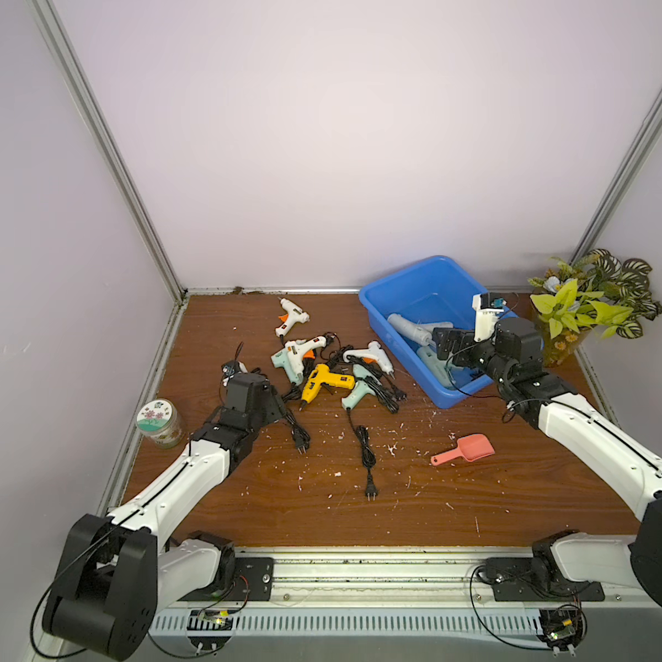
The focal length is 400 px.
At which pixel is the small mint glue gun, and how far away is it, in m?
(362, 388), 0.995 m
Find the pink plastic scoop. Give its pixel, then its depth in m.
(477, 446), 0.912 m
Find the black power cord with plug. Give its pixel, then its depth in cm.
(368, 458), 89.7 cm
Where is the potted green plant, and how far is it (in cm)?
(566, 299), 87.2 cm
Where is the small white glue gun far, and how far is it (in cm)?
(294, 314), 117.3 cm
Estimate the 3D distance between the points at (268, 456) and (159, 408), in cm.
26.8
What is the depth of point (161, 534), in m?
0.464
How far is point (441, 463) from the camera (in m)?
0.875
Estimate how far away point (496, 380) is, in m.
0.688
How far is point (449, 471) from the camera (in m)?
0.887
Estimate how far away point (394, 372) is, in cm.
104.5
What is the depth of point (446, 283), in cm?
114.5
